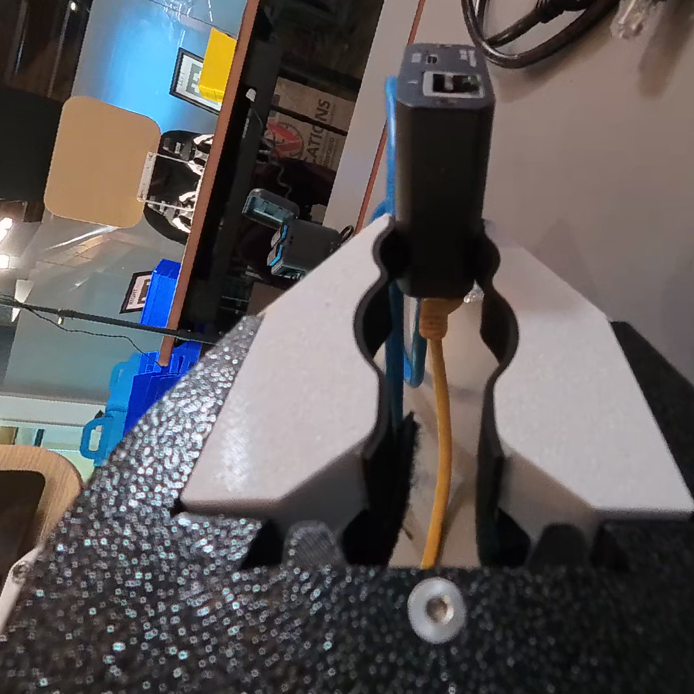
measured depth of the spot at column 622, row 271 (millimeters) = 129
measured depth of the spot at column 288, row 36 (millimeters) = 3478
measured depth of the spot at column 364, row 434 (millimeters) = 75
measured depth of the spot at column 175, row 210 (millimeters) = 1867
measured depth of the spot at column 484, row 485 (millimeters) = 79
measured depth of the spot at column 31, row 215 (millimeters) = 3593
